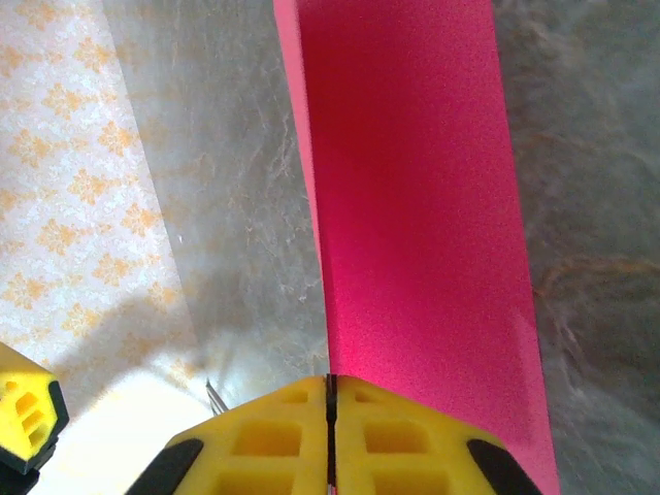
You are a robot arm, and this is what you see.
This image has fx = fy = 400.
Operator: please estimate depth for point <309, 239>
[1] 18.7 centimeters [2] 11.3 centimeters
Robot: [1] 18.7 centimeters
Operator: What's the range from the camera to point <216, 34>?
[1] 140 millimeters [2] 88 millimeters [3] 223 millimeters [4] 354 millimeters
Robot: [3] 223 millimeters
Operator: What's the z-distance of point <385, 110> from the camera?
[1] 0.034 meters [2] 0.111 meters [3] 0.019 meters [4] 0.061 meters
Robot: [2] 0.111 meters
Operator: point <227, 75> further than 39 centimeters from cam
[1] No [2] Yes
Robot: [1] No
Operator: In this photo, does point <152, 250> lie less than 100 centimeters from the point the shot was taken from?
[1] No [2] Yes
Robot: [2] Yes
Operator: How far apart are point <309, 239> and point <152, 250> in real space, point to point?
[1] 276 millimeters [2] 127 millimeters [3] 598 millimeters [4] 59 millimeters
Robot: [3] 598 millimeters
